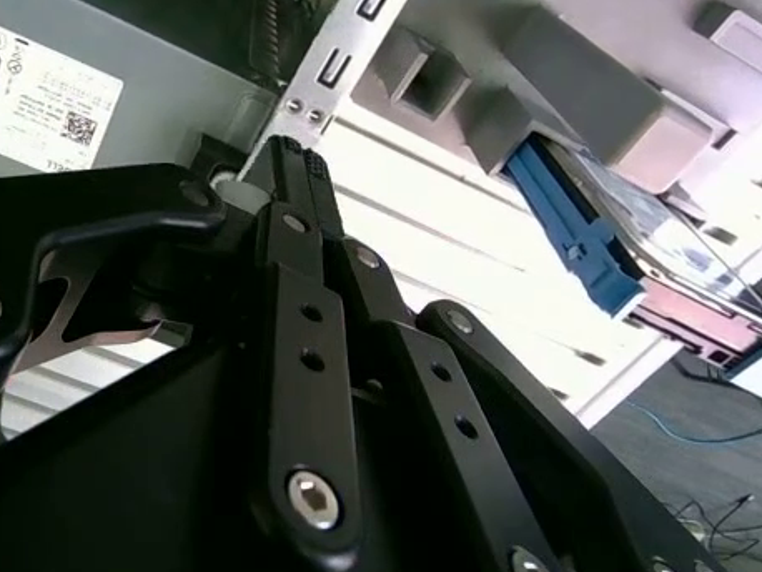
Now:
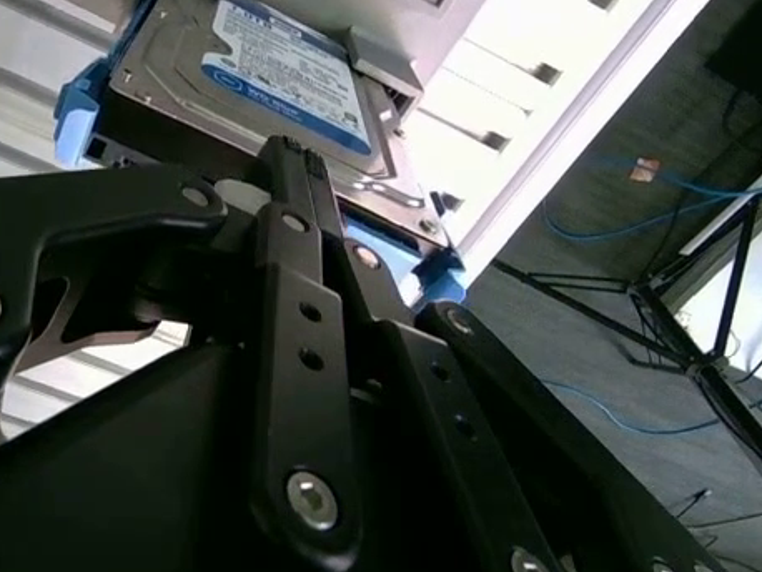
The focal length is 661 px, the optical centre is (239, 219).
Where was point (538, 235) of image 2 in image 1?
hidden
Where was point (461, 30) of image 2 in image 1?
[725, 161]
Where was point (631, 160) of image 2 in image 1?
hidden
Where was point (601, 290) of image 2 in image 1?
hidden
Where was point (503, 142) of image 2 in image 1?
[734, 238]
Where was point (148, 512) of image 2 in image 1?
on the gripper
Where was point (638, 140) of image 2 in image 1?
hidden
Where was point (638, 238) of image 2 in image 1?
hidden
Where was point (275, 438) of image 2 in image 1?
on the gripper
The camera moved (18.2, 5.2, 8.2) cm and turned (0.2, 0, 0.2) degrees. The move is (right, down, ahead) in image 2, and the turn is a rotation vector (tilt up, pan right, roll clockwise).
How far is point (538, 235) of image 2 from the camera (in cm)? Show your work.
Same point in image 1: hidden, so can't triangulate
Depth by eye: about 131.4 cm
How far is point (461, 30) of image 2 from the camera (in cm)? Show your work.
Same point in image 1: (725, 161)
Lens distortion: small
With the camera's turn undone = (725, 161) rotated by (-0.2, 0, -0.2) degrees = (725, 162)
Parallax in x = 725 - 461 = 264 px
Pixels from centre = 725 - 239 = 486 px
Depth = (focal length * move right - pixels from centre * move ahead) / parallax = (661 * 18.2 - 486 * 8.2) / 264 = (12030.2 - 3985.2) / 264 = 8045 / 264 = 30.5 cm
